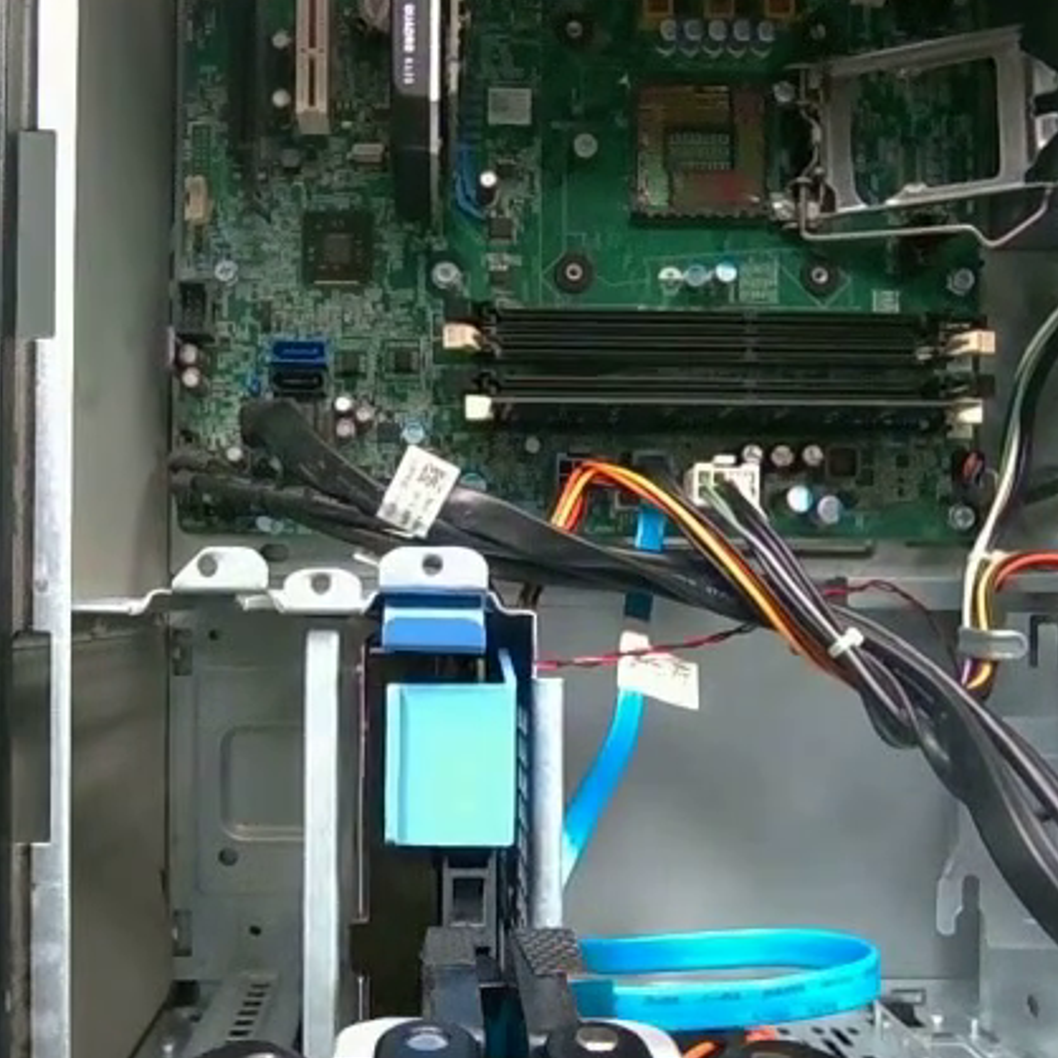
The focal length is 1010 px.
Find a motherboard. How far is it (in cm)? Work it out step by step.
Location: (494, 226)
Edge pixels: (175, 258), (978, 258)
Span in the image = 978 - 175 = 803 px
Real span ≈ 24.3 cm
Depth = focal length * real span / span in the image = 1010 * 24.3 / 803 = 30.6 cm
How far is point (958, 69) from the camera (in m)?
0.291
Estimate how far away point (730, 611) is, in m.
0.254
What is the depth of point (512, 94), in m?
0.304
